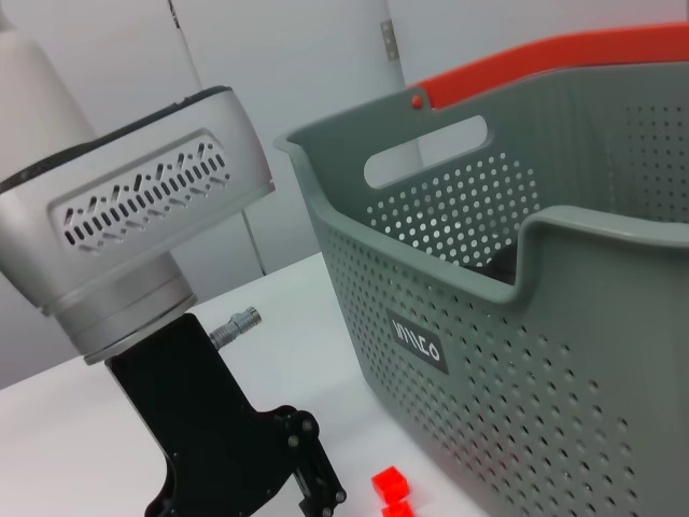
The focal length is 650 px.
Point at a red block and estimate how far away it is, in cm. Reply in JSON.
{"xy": [391, 485], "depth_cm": 37.4}
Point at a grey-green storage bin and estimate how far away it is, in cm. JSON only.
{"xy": [542, 387], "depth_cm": 24.1}
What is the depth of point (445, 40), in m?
0.67
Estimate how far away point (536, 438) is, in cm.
26.0
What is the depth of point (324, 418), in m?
0.47
